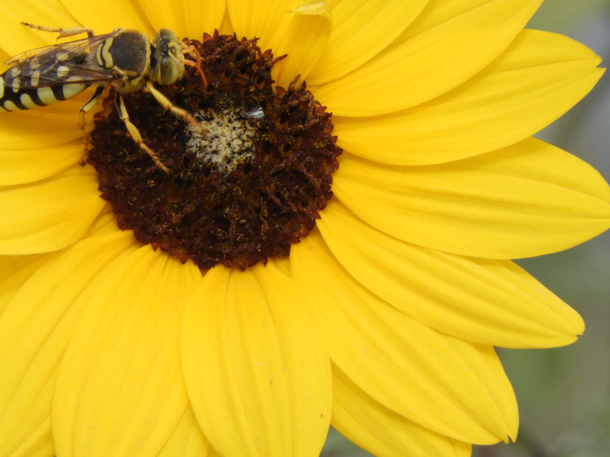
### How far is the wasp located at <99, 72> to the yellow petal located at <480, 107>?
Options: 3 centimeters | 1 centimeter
3 centimeters

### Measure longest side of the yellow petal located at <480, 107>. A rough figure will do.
2 centimeters.

